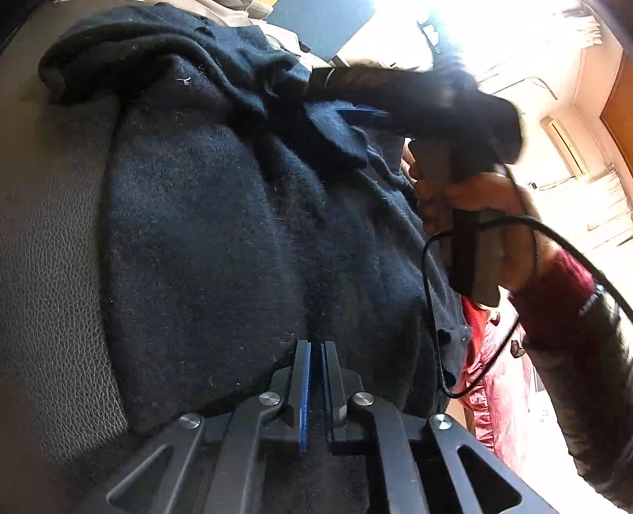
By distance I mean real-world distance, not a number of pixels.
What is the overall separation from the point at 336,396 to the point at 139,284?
78 mm

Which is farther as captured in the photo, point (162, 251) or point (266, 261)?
point (266, 261)

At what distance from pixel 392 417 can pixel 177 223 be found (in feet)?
0.338

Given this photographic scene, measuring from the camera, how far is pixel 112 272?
0.066 m

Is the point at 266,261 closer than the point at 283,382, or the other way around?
the point at 283,382

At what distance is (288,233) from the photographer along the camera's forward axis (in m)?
0.135

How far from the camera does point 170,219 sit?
0.292ft

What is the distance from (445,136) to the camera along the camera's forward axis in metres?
0.117

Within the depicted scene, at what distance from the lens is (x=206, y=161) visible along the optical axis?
111 millimetres

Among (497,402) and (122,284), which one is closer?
(122,284)

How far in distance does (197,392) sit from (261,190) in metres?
0.102

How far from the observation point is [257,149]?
0.144 meters

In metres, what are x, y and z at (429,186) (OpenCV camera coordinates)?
(0.074, -0.047, 0.151)

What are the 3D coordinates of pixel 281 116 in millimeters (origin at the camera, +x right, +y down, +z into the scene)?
(-25, -103, 165)

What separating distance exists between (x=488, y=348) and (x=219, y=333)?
118.8cm

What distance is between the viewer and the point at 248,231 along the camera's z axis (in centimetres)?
11.5

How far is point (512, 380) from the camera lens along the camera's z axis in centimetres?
83.5

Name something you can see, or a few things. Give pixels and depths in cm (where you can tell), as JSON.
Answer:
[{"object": "black sweater", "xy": [219, 221], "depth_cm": 10.6}, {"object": "table", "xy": [40, 255]}]
